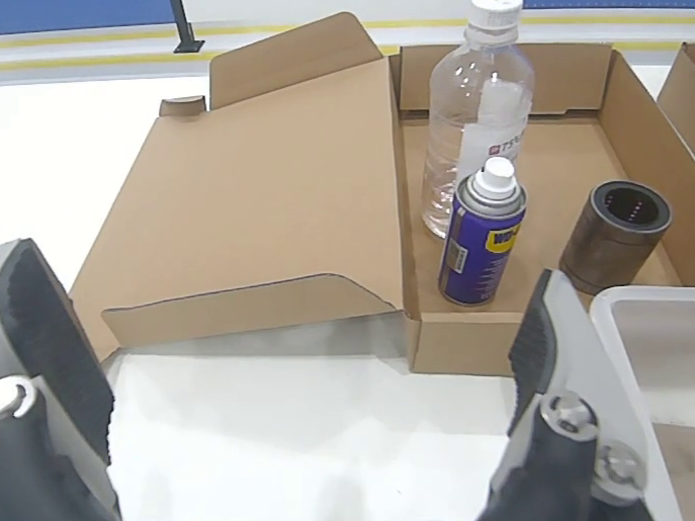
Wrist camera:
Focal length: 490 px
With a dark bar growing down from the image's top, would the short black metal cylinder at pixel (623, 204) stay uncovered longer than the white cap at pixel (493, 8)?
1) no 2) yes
2
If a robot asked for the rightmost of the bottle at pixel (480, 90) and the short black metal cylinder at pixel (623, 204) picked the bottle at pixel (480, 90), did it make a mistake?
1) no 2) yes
2
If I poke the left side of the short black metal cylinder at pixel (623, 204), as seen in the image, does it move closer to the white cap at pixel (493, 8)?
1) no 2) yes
1
